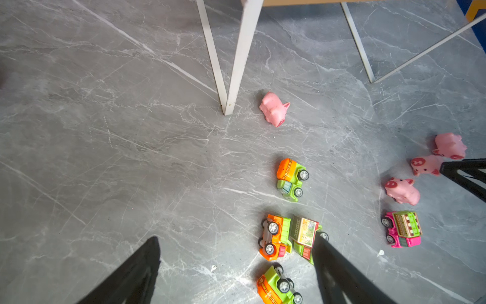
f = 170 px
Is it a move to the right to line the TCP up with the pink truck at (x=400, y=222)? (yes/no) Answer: yes
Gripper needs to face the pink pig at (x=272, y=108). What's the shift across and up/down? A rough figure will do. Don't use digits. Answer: two inches right, then one inch up
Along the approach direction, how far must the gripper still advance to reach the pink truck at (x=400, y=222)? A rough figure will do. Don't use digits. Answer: four inches
